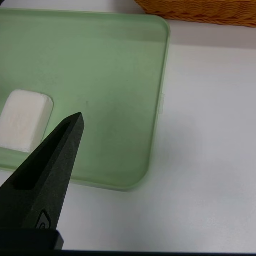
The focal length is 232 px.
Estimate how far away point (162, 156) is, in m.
0.311
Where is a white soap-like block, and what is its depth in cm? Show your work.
Location: (22, 121)
Edge pixels: (12, 149), (33, 91)
Size in pixels = sqrt((33 - 12)^2 + (149 - 91)^2) = 62 px
Physical size ≈ 8.5 cm
Depth = focal length * physical size / size in pixels = 232 * 8.5 / 62 = 31.8 cm
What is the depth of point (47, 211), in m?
0.077
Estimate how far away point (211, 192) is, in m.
0.292
